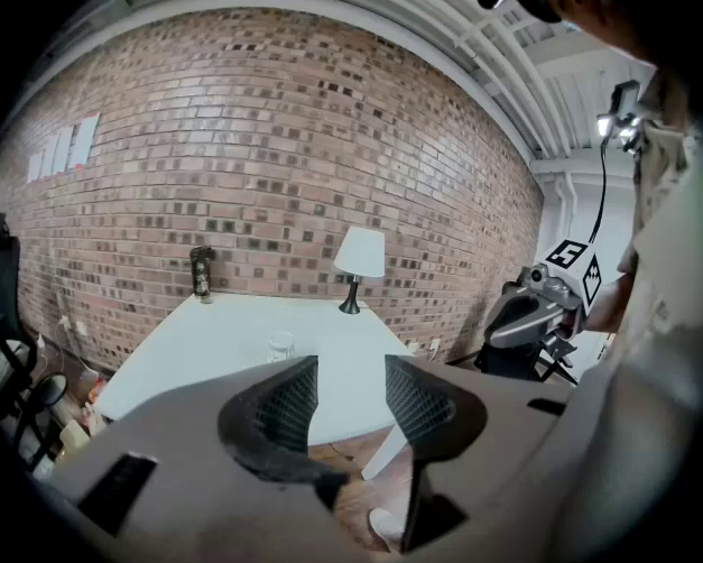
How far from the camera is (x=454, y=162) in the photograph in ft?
2.724

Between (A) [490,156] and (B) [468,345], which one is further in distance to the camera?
(B) [468,345]

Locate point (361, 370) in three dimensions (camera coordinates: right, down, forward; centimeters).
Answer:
(2.6, 23.4, 41.4)

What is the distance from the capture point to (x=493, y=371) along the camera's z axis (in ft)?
2.887

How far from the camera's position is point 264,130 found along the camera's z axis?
498 millimetres

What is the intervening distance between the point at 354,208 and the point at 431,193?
47.9cm

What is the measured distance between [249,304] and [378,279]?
0.627m

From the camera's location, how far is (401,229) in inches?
33.47

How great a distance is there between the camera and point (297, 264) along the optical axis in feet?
2.388

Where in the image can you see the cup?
(283,348)

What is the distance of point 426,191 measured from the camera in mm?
829

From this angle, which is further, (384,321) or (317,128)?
(384,321)

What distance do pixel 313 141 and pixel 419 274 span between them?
2.929 ft

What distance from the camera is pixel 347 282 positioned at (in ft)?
2.742

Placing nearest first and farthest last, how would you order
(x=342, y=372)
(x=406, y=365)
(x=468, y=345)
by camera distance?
(x=406, y=365), (x=342, y=372), (x=468, y=345)

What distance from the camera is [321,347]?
0.478 metres

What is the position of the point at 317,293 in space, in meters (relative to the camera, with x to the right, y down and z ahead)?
(-0.162, 0.057, 0.802)

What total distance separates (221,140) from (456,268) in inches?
59.50
